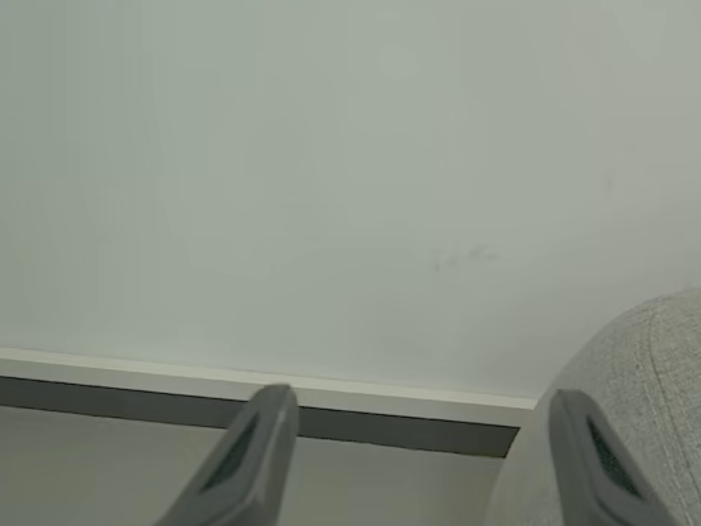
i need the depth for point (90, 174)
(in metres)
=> Approx. 0.535 m
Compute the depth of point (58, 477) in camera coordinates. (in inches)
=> Approx. 22.7 in
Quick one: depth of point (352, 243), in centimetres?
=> Approx. 52.2 cm
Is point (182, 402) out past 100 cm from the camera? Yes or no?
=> No
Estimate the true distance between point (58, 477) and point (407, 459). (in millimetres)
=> Approx. 310 mm
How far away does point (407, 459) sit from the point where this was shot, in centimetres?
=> Approx. 59.6 cm
